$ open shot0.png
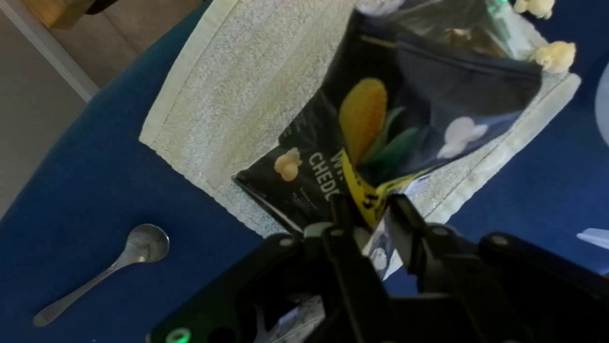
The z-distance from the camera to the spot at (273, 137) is 25.7 centimetres.
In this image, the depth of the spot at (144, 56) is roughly 24.9 centimetres.
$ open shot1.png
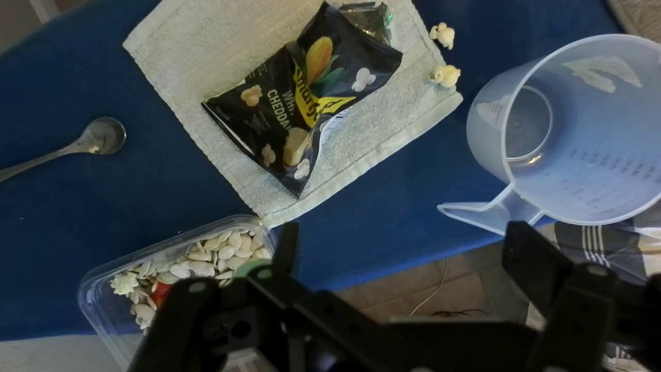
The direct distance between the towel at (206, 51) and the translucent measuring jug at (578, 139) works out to 35.4 centimetres.
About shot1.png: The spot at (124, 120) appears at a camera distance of 35.6 centimetres.
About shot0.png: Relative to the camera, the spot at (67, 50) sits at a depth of 107.6 centimetres.
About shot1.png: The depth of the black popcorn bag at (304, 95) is 29.6 centimetres.
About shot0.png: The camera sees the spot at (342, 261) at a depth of 10.2 centimetres.
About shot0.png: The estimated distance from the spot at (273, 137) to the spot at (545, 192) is 20.6 centimetres.
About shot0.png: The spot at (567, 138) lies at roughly 24.7 centimetres from the camera.
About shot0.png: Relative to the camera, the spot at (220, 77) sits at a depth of 24.6 centimetres.
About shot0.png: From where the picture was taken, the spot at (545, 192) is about 26.1 centimetres away.
